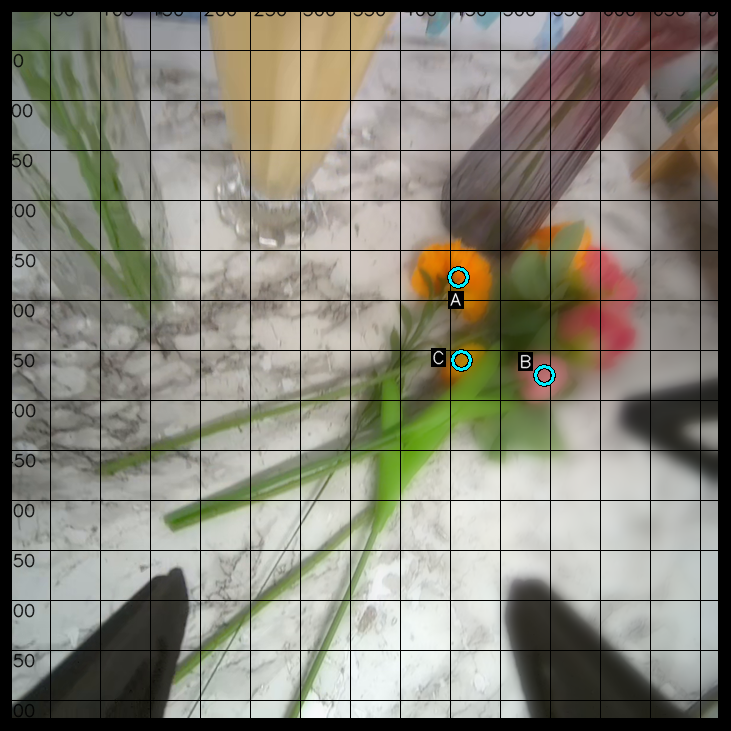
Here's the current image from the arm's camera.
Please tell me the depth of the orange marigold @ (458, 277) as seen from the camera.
35.1 cm
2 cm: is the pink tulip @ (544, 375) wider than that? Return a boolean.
True
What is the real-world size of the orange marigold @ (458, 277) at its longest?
7.1 cm
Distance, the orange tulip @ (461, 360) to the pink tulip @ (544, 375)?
6.7 cm
